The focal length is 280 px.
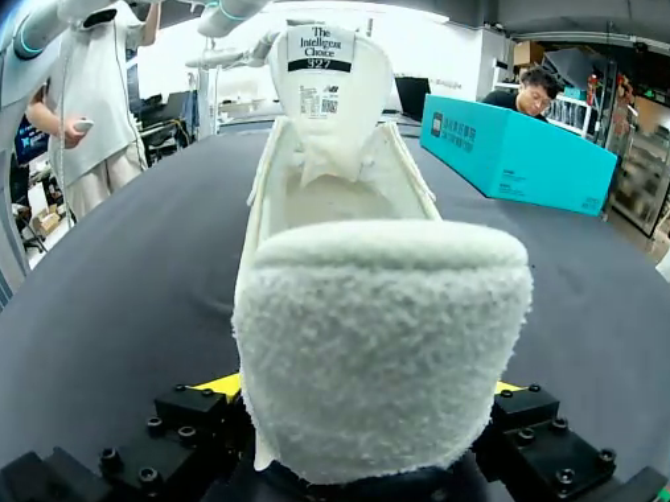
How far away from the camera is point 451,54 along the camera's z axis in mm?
3308

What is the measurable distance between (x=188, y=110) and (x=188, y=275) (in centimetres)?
227.9

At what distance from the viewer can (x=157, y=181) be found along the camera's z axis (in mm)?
427

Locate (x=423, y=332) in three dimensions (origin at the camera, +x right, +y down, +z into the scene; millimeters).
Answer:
(15, 14, 43)

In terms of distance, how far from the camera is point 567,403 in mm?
102

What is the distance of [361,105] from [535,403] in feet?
0.488

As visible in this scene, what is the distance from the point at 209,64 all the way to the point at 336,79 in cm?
194.1

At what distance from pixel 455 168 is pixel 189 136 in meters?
2.301

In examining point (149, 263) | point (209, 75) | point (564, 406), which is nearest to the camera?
point (564, 406)

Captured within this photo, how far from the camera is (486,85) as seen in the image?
11.766ft

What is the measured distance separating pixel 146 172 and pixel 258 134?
36.7cm

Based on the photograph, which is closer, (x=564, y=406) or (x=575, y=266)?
(x=564, y=406)

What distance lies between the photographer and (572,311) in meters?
0.167

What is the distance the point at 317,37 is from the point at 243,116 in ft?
4.839

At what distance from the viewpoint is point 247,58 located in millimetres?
1385

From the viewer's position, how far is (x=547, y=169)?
32.9 cm

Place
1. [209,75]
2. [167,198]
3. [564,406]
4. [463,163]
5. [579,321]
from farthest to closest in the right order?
[209,75] → [463,163] → [167,198] → [579,321] → [564,406]

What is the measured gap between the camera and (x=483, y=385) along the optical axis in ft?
0.157

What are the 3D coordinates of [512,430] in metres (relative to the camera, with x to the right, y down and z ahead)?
(0.049, 0.050, 0.054)

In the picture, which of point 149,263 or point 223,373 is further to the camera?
point 149,263

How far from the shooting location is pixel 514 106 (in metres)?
1.180

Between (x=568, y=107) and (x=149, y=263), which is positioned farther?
(x=568, y=107)

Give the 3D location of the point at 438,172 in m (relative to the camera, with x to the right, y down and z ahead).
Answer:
(0.180, -0.143, 0.457)
